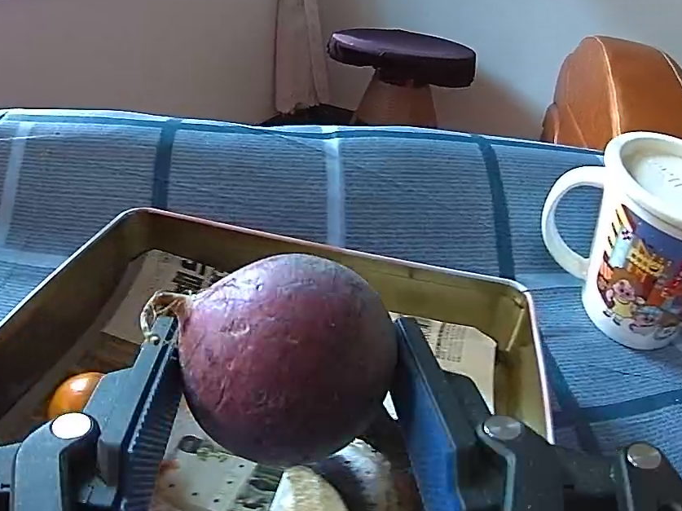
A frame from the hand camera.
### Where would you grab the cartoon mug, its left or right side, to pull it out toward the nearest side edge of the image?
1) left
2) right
2) right

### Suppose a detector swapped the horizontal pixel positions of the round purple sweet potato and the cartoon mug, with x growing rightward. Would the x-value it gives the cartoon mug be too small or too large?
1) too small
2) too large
1) too small

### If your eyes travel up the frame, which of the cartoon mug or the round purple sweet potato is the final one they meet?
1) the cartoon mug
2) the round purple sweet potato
1) the cartoon mug

